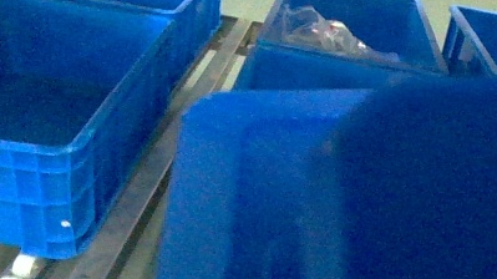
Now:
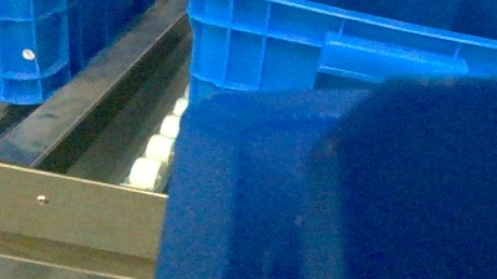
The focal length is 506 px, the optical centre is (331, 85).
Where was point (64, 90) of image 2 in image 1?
[91, 244]
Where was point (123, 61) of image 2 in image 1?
[135, 208]
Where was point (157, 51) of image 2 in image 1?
[161, 189]
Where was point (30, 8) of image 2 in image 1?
[68, 195]
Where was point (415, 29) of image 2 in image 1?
hidden
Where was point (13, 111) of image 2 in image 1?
[53, 263]
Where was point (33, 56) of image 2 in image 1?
[69, 224]
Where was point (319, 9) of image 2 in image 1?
hidden
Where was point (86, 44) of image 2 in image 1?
[106, 195]
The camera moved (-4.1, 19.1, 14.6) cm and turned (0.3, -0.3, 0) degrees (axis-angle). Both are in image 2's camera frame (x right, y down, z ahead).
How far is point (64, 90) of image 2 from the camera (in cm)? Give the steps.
Match in image 1: (91, 244)
Lens distortion: small
Without the rotation = (91, 244) rotated by (-0.3, 0.3, 0) degrees = (94, 247)
Parallax in y = 247 - 90 = 157 px
Pixels from centre = 247 - 85 = 162 px
Depth = (focal length * move down - pixels from centre * move ahead) / parallax = (506 * 19.1 - 162 * 14.6) / 157 = (9664.6 - 2365.2) / 157 = 7299.4 / 157 = 46.5 cm
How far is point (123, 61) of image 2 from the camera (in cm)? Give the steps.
Match in image 1: (135, 208)
Lens distortion: small
Without the rotation = (135, 208) rotated by (-0.3, 0.3, 0) degrees = (138, 211)
Parallax in y = 211 - 61 = 150 px
Pixels from centre = 211 - 85 = 126 px
Depth = (focal length * move down - pixels from centre * move ahead) / parallax = (506 * 19.1 - 126 * 14.6) / 150 = (9664.6 - 1839.6) / 150 = 7825 / 150 = 52.2 cm
